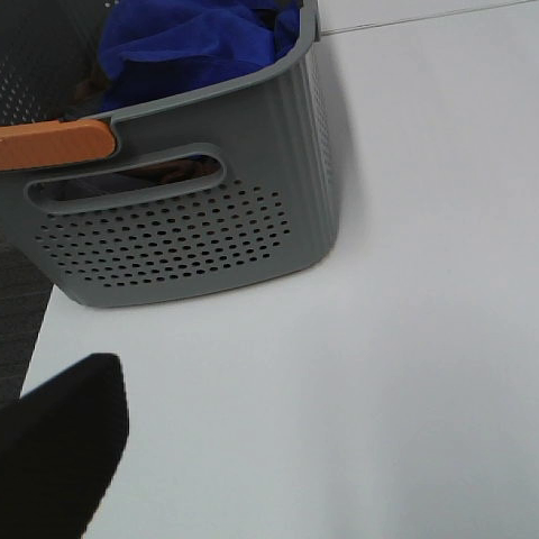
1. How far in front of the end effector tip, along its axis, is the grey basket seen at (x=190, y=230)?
26.0 cm
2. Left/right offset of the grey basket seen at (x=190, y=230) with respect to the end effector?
left: 10.2 cm
